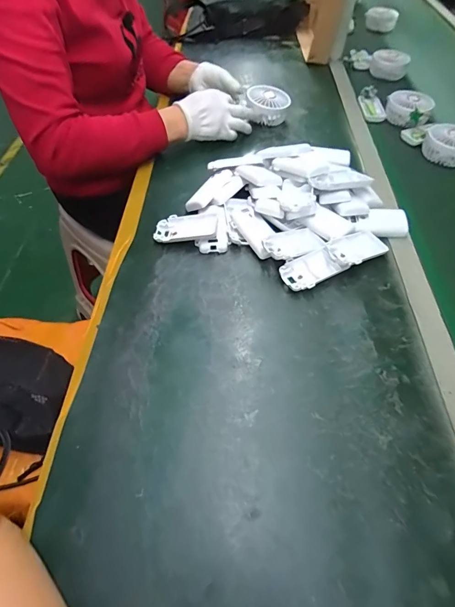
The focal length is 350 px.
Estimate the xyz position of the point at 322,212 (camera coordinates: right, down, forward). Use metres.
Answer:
(0.141, -0.135, 0.516)

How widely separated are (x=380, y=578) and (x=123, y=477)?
0.238m

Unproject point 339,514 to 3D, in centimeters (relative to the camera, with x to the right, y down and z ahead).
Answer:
(10.0, 18.9, 31.3)

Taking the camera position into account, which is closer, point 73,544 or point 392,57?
point 73,544

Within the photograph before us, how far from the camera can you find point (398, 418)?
36.2 centimetres

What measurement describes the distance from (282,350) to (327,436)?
4.17 inches

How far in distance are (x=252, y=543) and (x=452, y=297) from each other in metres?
0.538

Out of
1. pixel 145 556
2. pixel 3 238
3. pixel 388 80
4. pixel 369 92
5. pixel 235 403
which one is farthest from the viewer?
pixel 3 238

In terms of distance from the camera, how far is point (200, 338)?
0.424 meters

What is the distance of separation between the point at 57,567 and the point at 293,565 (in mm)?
198

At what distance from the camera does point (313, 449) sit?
34.6cm

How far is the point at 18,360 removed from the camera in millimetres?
499

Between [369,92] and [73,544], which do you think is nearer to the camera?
[73,544]

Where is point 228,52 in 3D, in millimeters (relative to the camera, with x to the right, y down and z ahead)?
(2, -661, 923)

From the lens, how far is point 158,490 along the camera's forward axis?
328 mm

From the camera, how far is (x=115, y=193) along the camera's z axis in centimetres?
72.9

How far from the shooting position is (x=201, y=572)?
0.955 ft

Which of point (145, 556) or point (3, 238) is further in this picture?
point (3, 238)

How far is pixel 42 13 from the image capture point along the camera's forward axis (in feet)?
1.571

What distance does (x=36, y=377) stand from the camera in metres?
0.494

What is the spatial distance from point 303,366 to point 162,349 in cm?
16.7

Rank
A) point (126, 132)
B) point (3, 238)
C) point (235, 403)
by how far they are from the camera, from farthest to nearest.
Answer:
point (3, 238)
point (126, 132)
point (235, 403)

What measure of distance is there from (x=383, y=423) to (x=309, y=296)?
17.5 cm
